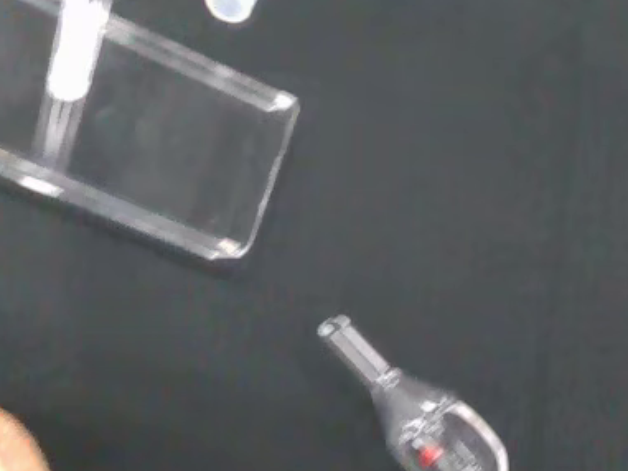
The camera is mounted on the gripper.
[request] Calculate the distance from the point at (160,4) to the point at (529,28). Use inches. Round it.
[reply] 9 in
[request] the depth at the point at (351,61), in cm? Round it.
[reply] 54 cm
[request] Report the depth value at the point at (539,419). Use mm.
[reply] 475 mm
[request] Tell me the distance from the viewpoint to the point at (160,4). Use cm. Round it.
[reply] 51 cm
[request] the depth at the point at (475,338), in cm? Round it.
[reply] 48 cm
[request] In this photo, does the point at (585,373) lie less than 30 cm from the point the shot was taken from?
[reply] no
